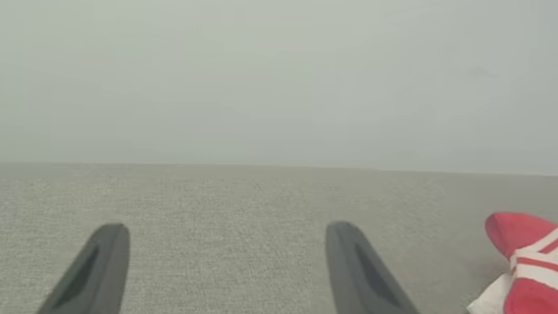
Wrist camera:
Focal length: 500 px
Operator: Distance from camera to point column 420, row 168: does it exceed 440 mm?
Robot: yes
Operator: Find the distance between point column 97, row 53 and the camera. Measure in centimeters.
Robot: around 58.6 cm
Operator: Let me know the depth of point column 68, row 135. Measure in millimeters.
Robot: around 614 mm
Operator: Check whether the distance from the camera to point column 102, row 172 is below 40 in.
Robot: yes
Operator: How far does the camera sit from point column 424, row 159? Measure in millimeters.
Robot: around 773 mm
